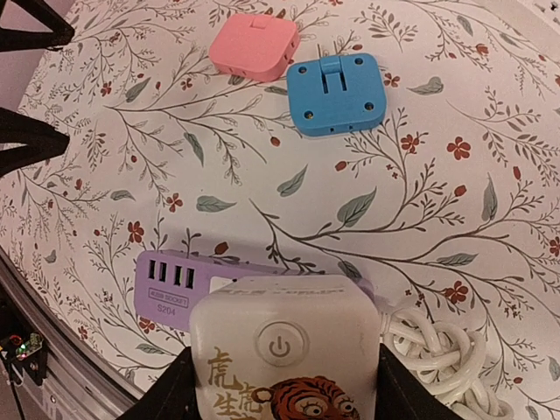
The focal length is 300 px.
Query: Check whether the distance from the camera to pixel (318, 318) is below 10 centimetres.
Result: Yes
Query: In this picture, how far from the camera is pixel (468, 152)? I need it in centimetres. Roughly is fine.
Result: 17 centimetres
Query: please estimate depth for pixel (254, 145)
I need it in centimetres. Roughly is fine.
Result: 21 centimetres
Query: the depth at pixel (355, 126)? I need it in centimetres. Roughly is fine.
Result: 19 centimetres
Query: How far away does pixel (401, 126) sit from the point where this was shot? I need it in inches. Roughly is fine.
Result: 7 inches
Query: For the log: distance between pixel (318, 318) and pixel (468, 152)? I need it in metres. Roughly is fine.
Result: 0.17 metres
